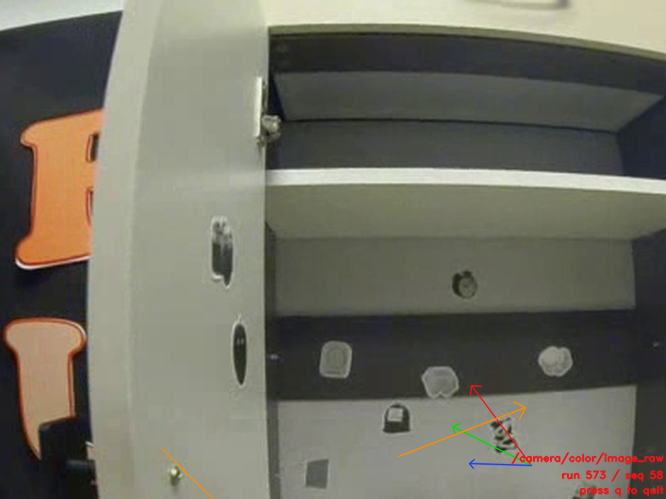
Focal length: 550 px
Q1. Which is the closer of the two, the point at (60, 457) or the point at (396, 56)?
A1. point at (396, 56)

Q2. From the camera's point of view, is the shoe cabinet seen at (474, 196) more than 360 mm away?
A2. yes

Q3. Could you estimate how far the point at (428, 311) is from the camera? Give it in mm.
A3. 704

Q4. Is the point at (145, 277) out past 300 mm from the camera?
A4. no

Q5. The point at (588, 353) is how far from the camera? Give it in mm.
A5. 690

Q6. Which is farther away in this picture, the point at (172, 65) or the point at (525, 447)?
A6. point at (525, 447)

